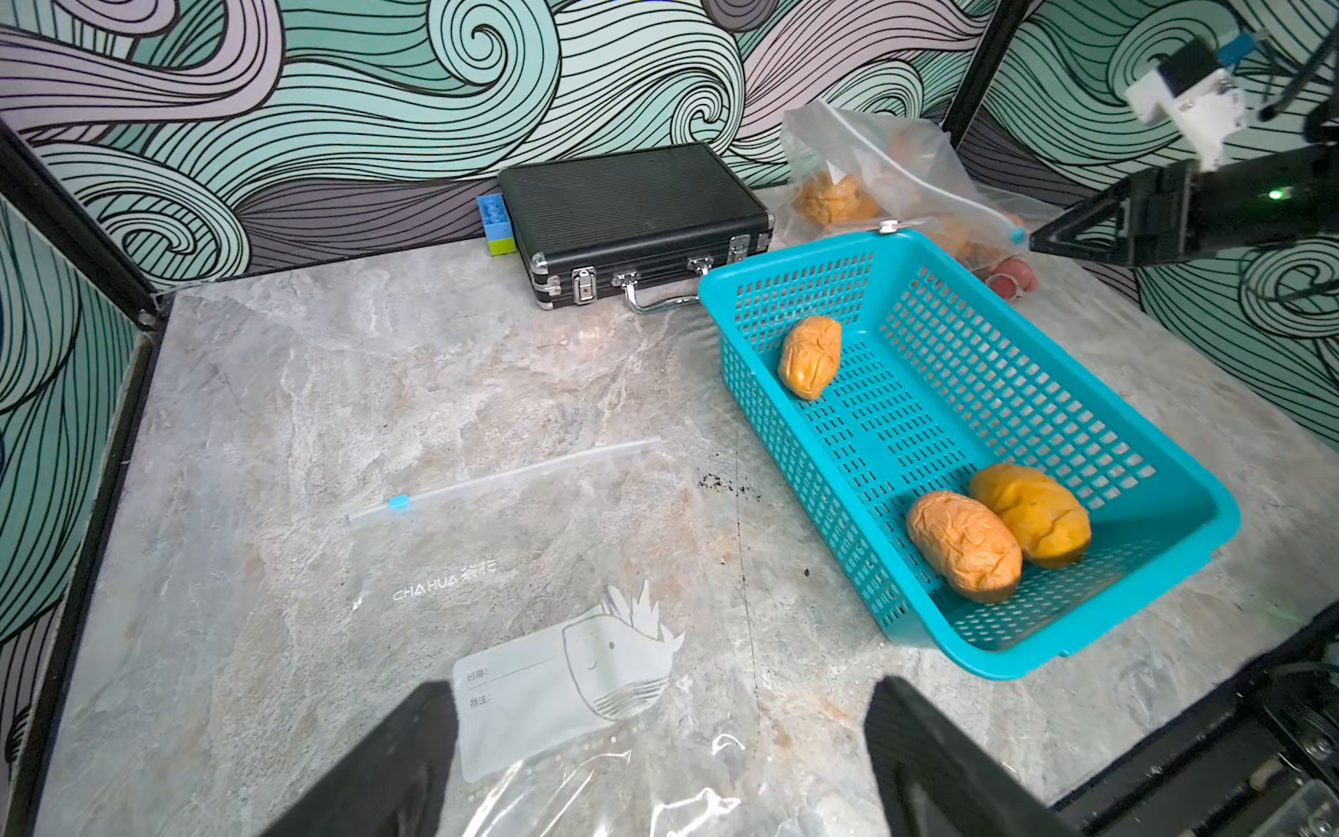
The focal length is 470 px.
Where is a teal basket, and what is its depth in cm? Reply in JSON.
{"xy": [955, 393], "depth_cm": 47.7}
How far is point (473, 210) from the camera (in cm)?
62.7
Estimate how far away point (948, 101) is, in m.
0.78
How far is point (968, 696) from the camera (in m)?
0.34
